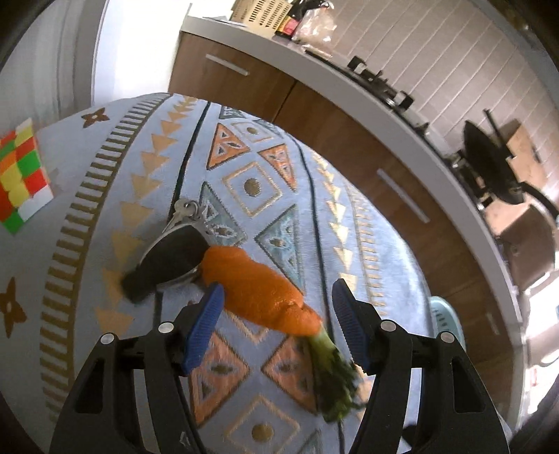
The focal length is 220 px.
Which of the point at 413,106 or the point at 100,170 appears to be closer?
the point at 100,170

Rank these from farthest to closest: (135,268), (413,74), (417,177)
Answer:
(413,74), (417,177), (135,268)

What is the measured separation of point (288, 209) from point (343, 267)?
76mm

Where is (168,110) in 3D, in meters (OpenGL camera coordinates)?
(-0.128, 0.140, -0.195)

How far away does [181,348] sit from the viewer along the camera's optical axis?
65 millimetres

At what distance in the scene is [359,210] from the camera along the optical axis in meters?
0.251

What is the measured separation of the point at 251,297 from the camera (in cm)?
11.9

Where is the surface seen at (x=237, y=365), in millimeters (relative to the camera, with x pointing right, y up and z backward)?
(-27, -86, -117)

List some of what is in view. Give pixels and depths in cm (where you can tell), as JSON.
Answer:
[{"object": "colour cube", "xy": [21, 175]}, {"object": "key ring", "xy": [168, 255]}, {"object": "patterned blue tablecloth", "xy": [252, 182], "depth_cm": 19.6}, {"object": "orange carrot", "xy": [259, 290], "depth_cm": 12.1}, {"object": "white counter", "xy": [349, 91], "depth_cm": 29.3}]

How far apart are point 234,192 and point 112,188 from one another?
0.107 meters

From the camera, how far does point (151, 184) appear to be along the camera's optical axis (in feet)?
0.484

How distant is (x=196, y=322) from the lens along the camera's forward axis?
7.7 centimetres

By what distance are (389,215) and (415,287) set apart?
194mm

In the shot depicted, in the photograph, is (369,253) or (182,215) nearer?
(182,215)

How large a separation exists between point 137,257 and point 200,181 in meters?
0.084

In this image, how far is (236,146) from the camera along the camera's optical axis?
0.209 m

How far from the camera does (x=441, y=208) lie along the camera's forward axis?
0.318 meters

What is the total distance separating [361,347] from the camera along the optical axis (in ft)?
0.234
